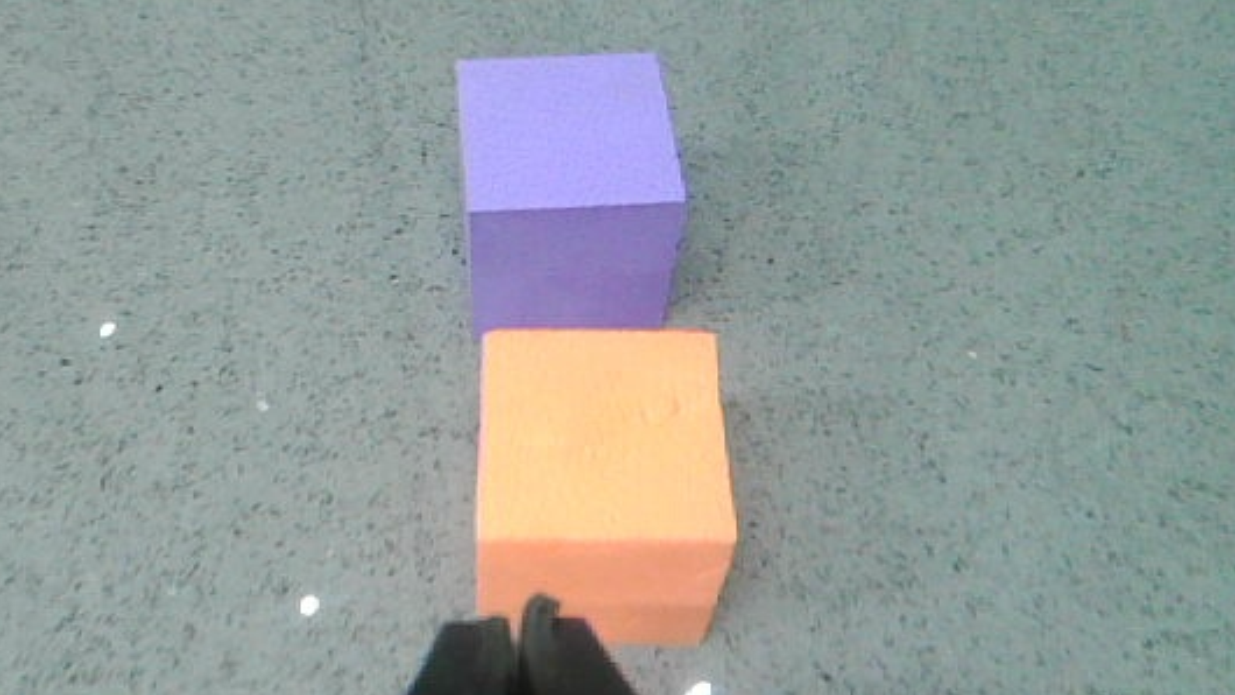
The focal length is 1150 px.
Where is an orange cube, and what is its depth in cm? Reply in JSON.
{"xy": [607, 488], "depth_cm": 26.2}
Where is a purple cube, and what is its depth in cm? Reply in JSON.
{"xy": [574, 192], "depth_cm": 31.2}
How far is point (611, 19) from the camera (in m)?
0.443
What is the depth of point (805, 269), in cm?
37.8
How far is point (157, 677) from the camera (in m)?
0.302
